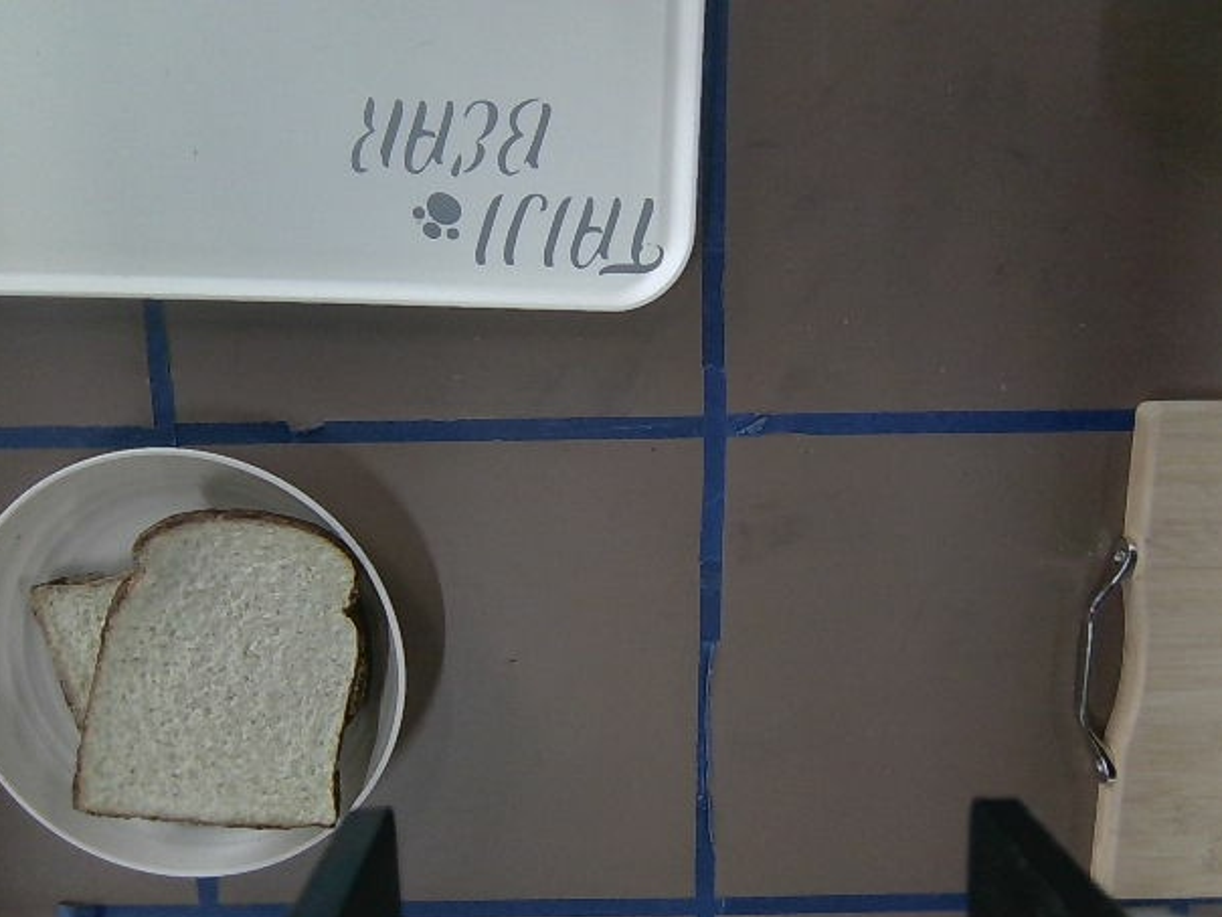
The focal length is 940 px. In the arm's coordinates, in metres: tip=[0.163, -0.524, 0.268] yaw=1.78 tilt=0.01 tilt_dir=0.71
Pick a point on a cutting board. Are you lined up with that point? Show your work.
Cutting board: pixel (1172, 839)
Going straight down, the gripper lands at: (631, 540)
Gap right in the image ≈ 0.252 m
Gap up in the image ≈ -0.148 m
Image right, in the arm's axes = (cos(yaw), sin(yaw)) = (cos(1.78), sin(1.78)) = (-0.208, 0.978)
Image up, in the arm's axes = (-sin(yaw), cos(yaw)) = (-0.978, -0.208)
Move = gap right × image right + gap up × image up = 0.252 × (-0.208, 0.978) + (-0.148) × (-0.978, -0.208) = (0.092, 0.277) m
New position = tip + move = (0.163, -0.524) + (0.092, 0.277) = (0.255, -0.247) m
Length of the move = √(0.092² + 0.277²) = 0.292 m
Lined up (within 0.02 m)? 0.292 ≥ 0.02, so no
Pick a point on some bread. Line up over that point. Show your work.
Bread: pixel (231, 648)
Going straight down, the gripper lands at: (631, 540)
Gap right in the image ≈ -0.167 m
Gap up in the image ≈ -0.033 m
Image right, in the arm's axes = (cos(yaw), sin(yaw)) = (cos(1.78), sin(1.78)) = (-0.208, 0.978)
Image up, in the arm's axes = (-sin(yaw), cos(yaw)) = (-0.978, -0.208)
Move = gap right × image right + gap up × image up = -0.167 × (-0.208, 0.978) + (-0.033) × (-0.978, -0.208) = (0.067, -0.156) m
New position = tip + move = (0.163, -0.524) + (0.067, -0.156) = (0.230, -0.680) m
Length of the move = √(0.067² + (-0.156)²) = 0.170 m
Already lined up (within 0.02 m)? 0.170 ≥ 0.02, so no
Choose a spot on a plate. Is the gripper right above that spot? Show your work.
Plate: pixel (79, 521)
Going straight down, the gripper lands at: (631, 540)
Gap right in the image ≈ -0.243 m
Gap up in the image ≈ 0.016 m
Image right, in the arm's axes = (cos(yaw), sin(yaw)) = (cos(1.78), sin(1.78)) = (-0.208, 0.978)
Image up, in the arm's axes = (-sin(yaw), cos(yaw)) = (-0.978, -0.208)
Move = gap right × image right + gap up × image up = -0.243 × (-0.208, 0.978) + 0.016 × (-0.978, -0.208) = (0.035, -0.241) m
New position = tip + move = (0.163, -0.524) + (0.035, -0.241) = (0.198, -0.765) m
Length of the move = √(0.035² + (-0.241)²) = 0.244 m
Lined up (within 0.02 m)? 0.244 ≥ 0.02, so no
